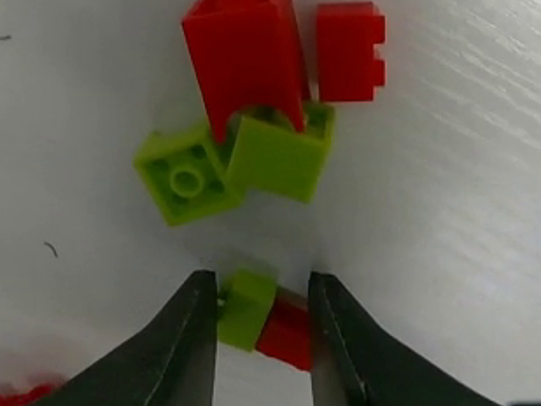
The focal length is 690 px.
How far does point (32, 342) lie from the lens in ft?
0.56

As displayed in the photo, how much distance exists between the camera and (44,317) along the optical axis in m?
0.17

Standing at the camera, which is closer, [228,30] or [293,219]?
[228,30]

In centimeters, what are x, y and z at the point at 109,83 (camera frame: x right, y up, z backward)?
(-3.1, 2.3, -13.3)

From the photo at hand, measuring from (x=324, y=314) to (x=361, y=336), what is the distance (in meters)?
0.01

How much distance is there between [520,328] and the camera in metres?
0.15

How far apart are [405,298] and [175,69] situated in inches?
2.72

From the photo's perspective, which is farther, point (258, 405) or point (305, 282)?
point (258, 405)

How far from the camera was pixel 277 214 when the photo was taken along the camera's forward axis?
144 millimetres

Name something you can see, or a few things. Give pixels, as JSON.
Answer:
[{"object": "red brick", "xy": [13, 403]}]

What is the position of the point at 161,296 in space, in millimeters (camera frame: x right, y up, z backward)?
(-25, -21, -159)

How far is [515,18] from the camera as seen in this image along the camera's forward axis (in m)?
0.12

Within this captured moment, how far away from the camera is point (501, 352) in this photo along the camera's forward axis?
0.507 ft

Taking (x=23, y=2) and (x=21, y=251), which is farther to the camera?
(x=21, y=251)

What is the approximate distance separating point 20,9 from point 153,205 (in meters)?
0.05

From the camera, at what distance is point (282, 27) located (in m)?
0.11

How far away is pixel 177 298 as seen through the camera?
126mm

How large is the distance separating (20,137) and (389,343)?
87mm
